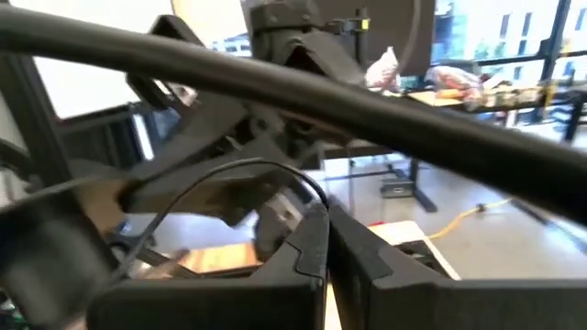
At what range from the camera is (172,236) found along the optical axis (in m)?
2.217

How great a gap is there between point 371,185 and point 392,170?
391mm

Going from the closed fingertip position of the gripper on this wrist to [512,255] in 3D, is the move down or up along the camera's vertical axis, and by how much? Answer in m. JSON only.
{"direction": "down", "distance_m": 0.523}

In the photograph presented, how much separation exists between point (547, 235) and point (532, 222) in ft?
0.462

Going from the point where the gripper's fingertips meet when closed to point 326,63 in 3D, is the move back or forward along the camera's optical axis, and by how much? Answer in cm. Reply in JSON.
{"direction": "forward", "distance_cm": 6.3}

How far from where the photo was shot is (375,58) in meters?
3.095

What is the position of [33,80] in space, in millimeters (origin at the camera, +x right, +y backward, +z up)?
(-432, -476, 139)

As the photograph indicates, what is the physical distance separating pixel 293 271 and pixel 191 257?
83.3cm

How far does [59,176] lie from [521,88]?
247.9 cm

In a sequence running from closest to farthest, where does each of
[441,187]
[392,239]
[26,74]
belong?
[26,74], [392,239], [441,187]

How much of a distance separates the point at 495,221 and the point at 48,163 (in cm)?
244.4

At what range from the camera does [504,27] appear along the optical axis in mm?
3302

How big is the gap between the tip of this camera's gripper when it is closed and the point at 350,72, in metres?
0.098

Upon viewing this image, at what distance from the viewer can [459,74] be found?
7.077 feet

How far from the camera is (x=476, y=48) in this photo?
132.72 inches

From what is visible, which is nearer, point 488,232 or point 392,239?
point 392,239

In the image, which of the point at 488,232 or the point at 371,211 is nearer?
the point at 488,232

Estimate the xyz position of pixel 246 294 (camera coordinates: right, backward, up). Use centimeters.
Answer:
(-0.6, -3.5, -1.5)

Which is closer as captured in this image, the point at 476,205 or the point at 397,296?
the point at 397,296

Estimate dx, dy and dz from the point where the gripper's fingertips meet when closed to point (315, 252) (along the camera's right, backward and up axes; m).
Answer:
(-0.007, 0.040, -0.002)

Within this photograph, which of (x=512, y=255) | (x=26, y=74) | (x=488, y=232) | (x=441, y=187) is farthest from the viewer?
(x=441, y=187)

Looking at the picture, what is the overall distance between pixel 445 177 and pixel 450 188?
22.2 centimetres

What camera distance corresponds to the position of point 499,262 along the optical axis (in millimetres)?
1731

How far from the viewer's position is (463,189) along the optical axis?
8.277ft

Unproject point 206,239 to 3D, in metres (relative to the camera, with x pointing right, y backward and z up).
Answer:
(-0.668, -2.135, -0.533)

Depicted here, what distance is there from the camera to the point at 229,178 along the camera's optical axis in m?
0.150

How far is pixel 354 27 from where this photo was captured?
1.175 m
